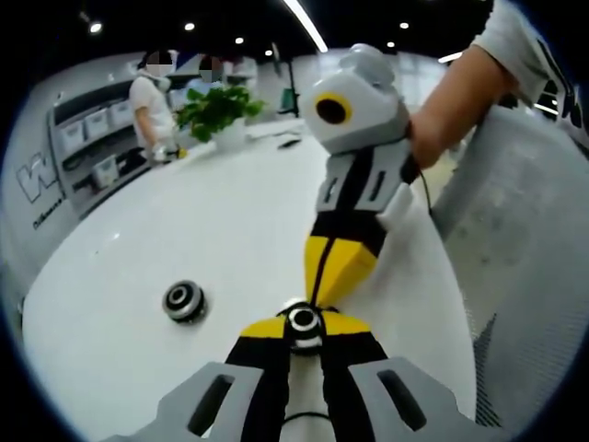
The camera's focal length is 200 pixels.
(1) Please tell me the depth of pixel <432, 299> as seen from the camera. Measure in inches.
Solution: The depth of pixel <432, 299> is 5.2 inches.
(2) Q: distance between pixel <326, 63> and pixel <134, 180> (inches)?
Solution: distance from pixel <326, 63> to pixel <134, 180> is roughly 205.2 inches
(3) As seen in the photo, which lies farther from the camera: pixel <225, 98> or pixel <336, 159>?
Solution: Of pixel <225, 98> and pixel <336, 159>, the one sitting further away is pixel <225, 98>.
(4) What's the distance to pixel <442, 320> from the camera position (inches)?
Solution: The distance from the camera to pixel <442, 320> comes out to 4.5 inches.
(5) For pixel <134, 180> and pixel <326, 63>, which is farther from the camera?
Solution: Between pixel <134, 180> and pixel <326, 63>, the one lying at greater depth is pixel <326, 63>.
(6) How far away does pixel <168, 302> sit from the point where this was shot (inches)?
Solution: The depth at pixel <168, 302> is 5.3 inches.
